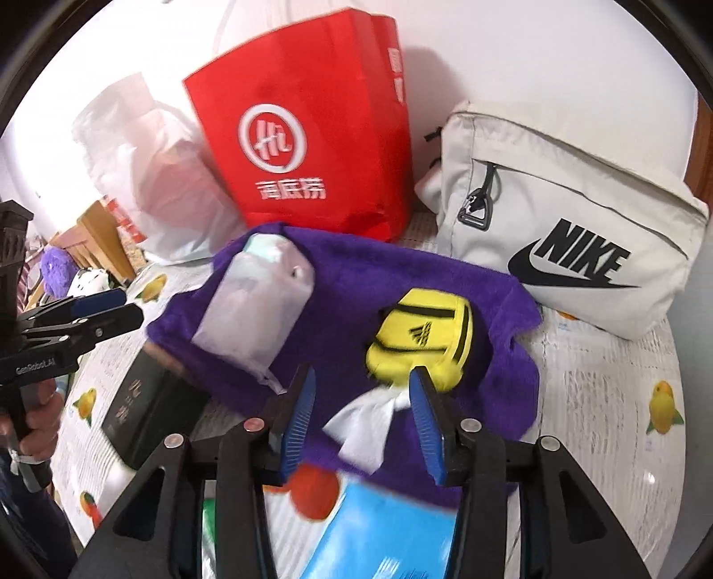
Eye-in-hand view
How much distance separates the camera from the point at x=239, y=522, in cm?
Answer:
4.0 cm from the camera.
From the camera, how far is the point at x=142, y=328, in cm?
Answer:
It's about 32.0 cm away.
How far from the camera would you say the point at x=469, y=396 is, in cm?
Answer:
Somewhere near 19.9 cm.
